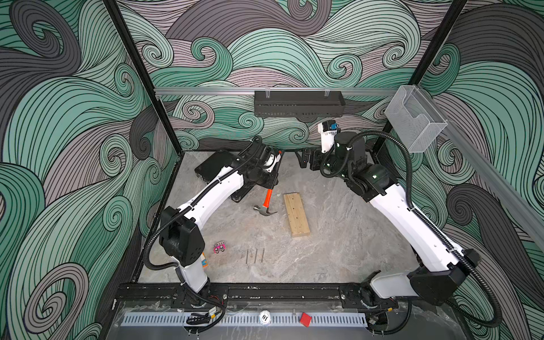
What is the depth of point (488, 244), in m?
0.64
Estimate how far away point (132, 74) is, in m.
0.86
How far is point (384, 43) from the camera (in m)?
0.84
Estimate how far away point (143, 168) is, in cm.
93.2
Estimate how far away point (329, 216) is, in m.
0.96
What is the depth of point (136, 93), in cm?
88.5
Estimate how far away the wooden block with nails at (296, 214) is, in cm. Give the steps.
Edges: (292, 193), (301, 236)
Real size: about 20.4 cm
Size in pixels = sqrt((301 - 292)^2 + (236 - 193)^2) = 44 px
Focal length: about 210 px
Distance = focal length * real size / size in pixels = 210 * 20.4 / 44 = 97.4 cm
